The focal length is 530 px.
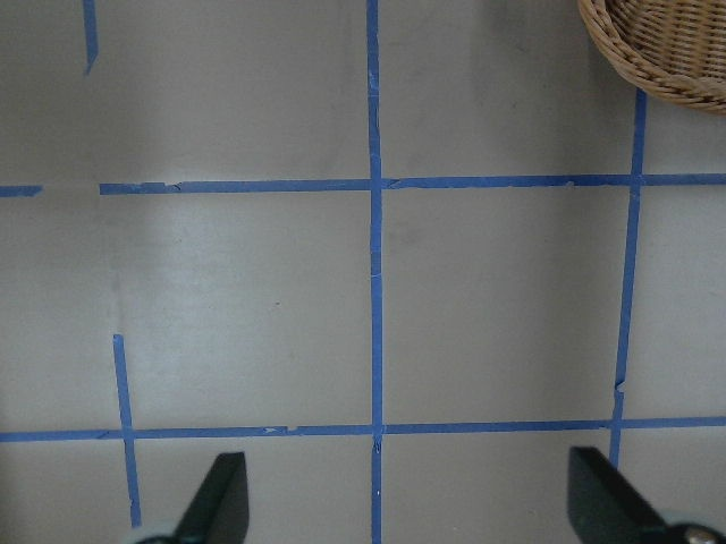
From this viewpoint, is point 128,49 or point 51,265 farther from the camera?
point 51,265

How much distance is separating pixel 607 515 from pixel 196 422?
457mm

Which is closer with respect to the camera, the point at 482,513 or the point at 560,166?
the point at 560,166

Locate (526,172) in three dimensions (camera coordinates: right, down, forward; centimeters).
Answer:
(14.6, -9.1, 47.2)

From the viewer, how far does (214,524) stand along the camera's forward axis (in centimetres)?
11.6

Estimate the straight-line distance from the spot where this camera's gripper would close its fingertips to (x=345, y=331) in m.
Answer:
0.34

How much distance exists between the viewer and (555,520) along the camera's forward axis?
539 mm

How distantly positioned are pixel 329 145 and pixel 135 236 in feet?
0.64

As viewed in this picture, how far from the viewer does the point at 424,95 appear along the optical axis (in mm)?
458

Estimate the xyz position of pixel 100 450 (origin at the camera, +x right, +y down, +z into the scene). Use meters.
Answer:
(-0.260, 0.174, 0.516)

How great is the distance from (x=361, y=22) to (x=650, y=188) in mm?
297

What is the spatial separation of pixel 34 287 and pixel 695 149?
0.61 metres

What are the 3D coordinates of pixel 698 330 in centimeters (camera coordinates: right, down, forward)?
(32.0, 5.4, 50.4)

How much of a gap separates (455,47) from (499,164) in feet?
0.35

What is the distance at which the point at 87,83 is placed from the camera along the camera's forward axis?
1.487ft

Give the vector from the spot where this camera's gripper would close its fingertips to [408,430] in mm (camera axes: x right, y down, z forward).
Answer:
(31, 96, 357)

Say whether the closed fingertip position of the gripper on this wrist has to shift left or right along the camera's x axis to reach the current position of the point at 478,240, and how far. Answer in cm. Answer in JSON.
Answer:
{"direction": "right", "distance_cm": 9.2}

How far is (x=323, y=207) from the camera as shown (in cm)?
47.5

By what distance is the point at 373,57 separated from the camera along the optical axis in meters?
0.45

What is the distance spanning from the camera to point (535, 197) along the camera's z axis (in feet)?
1.56

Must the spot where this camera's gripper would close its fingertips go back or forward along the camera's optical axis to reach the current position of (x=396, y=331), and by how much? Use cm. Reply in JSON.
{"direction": "forward", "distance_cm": 33.8}

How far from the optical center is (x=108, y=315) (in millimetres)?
492

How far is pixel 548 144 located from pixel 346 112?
181 millimetres

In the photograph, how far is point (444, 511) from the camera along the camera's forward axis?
535 millimetres

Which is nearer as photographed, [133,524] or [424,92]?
[424,92]
